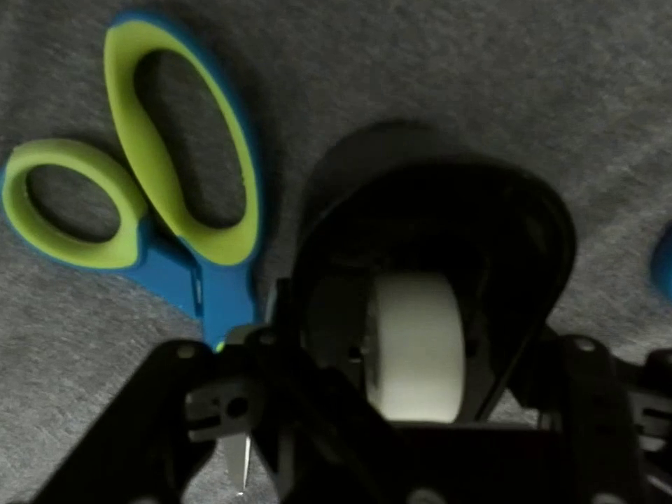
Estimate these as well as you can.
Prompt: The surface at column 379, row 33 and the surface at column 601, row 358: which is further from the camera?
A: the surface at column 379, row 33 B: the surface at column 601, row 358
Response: A

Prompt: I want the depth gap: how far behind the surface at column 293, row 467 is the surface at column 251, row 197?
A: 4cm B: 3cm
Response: A

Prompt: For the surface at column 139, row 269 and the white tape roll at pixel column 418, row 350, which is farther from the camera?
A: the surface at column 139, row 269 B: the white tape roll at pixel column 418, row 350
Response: A

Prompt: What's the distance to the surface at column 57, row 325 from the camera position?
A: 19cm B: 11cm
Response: A

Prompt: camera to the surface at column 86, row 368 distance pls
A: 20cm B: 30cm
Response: A

